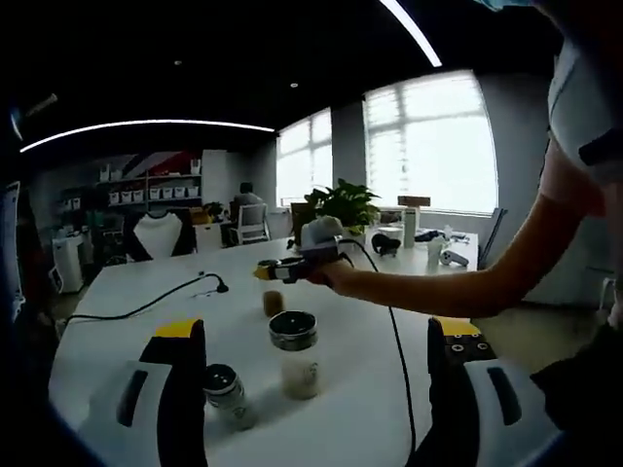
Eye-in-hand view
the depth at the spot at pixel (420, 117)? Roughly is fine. Roughly 2.0 meters.
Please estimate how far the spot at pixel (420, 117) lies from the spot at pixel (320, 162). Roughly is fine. Roughly 1.8 meters.
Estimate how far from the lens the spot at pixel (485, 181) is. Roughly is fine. Roughly 1.6 meters.
